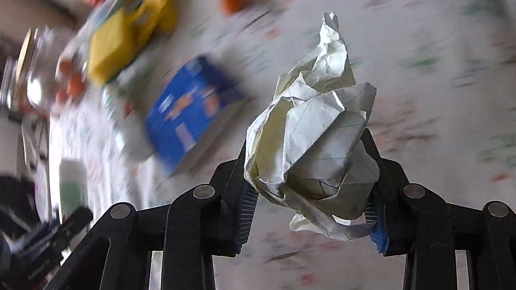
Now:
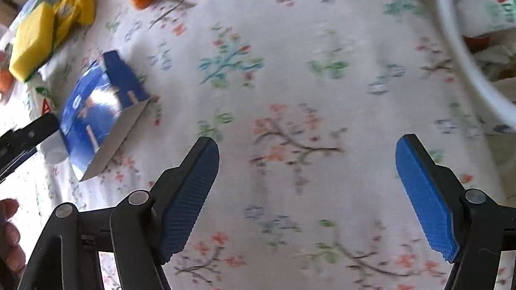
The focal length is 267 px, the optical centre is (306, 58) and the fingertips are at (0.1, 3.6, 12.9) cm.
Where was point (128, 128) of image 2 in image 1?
[222, 126]
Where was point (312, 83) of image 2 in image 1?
[406, 78]
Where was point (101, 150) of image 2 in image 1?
[194, 147]
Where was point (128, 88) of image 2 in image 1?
[223, 88]
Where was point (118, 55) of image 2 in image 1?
[207, 59]
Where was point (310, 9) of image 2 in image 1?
[400, 12]
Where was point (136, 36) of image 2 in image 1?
[225, 41]
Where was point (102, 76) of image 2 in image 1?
[196, 78]
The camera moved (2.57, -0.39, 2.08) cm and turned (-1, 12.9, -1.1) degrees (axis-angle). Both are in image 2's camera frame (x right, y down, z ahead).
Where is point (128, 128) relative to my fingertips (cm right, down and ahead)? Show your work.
In image 1: (222, 126)
Lens distortion: too large to triangulate
Depth by eye ≈ 18.3 cm
Right of the camera ≈ -15.0 cm
Down from the camera ≈ 5.9 cm
From the fingertips = (right, down, depth) − fingertips = (-15.0, 5.9, 18.3) − (0.1, 3.6, 12.9) = (-15.1, 2.3, 5.4) cm
Between the fingers? no
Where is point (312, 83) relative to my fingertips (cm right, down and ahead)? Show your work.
In image 1: (406, 78)
Lens distortion: too large to triangulate
Depth by eye ≈ 17.3 cm
Right of the camera = (x − centre x) × depth / focal length = (312 − 306) × 17.3 / 267 = 0.4 cm
Down from the camera = (y − centre y) × depth / focal length = (83 − 58) × 17.3 / 267 = 1.6 cm
From the fingertips = (right, down, depth) − fingertips = (0.4, 1.6, 17.3) − (0.1, 3.6, 12.9) = (0.3, -2.0, 4.4) cm
Between the fingers? no
